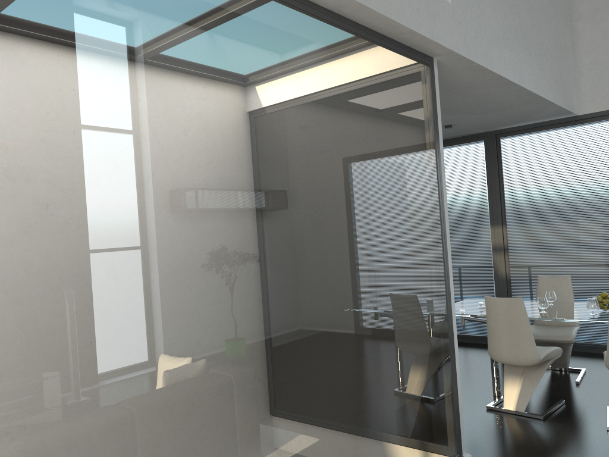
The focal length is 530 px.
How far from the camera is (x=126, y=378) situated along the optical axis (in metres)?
1.69

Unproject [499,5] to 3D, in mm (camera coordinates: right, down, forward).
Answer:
(1537, -1758, 4163)

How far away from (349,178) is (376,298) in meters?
0.66

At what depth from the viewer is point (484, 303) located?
5389 millimetres

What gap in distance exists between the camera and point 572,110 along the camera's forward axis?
580 cm

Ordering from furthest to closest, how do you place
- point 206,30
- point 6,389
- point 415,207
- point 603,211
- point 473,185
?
point 473,185
point 603,211
point 415,207
point 206,30
point 6,389

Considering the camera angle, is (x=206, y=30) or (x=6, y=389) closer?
(x=6, y=389)

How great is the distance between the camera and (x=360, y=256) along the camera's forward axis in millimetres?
2745

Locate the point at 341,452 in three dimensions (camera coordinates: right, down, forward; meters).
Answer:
(0.18, 1.07, 2.52)

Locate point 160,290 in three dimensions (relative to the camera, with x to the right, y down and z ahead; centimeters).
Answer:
(-49, 21, 180)

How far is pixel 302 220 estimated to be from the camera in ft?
7.88

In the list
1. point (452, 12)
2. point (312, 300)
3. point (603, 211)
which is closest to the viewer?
point (312, 300)

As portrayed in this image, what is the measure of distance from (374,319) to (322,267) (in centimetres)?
53

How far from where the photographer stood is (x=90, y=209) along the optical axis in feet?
5.34

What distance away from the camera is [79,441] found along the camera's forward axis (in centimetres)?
156

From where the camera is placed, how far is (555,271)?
6.21 m

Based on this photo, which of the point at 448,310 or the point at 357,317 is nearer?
the point at 357,317

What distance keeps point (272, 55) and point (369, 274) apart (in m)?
1.21

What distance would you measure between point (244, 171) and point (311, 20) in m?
0.91

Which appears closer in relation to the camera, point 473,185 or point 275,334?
point 275,334

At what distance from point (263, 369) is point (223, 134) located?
96cm

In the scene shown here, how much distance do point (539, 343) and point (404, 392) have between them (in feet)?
8.90

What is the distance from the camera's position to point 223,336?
2.01 m
